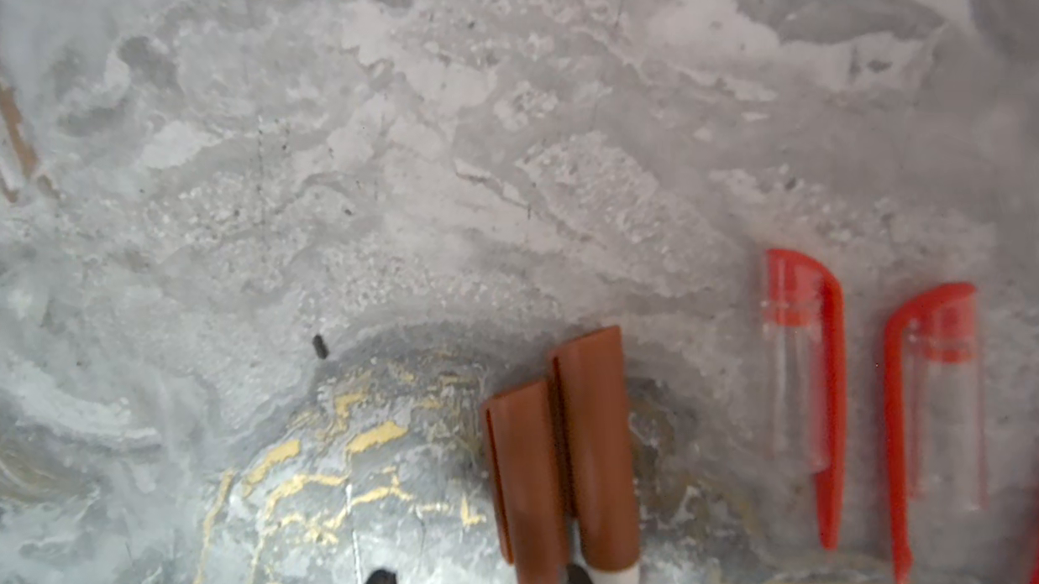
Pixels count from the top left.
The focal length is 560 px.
How wide is the brown cap at pixel (590,362) from the gripper's point of view, in millimetres?
11 mm
Longest side of the brown cap at pixel (590,362) — how long, in millimetres?
41 mm
